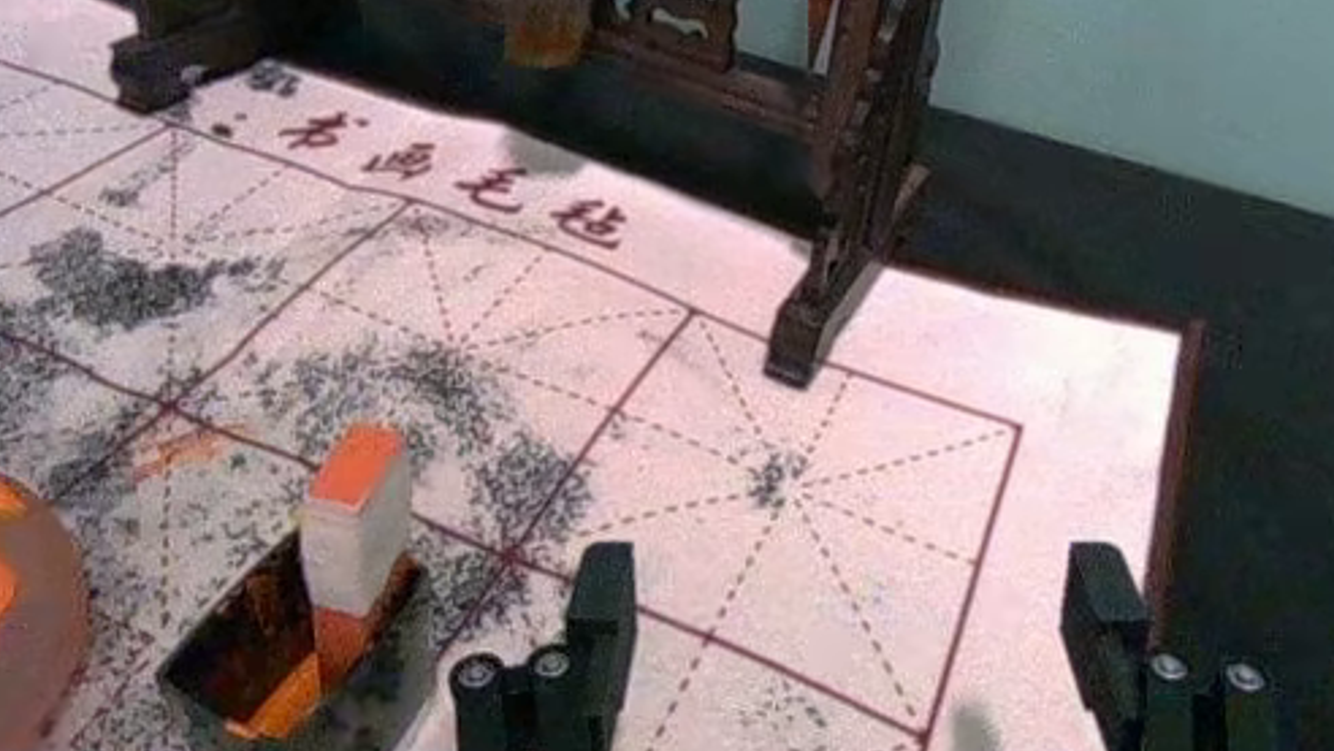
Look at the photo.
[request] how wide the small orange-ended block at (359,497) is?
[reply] 1.7 centimeters.
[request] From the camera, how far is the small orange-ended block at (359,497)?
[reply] 16.2 centimeters.
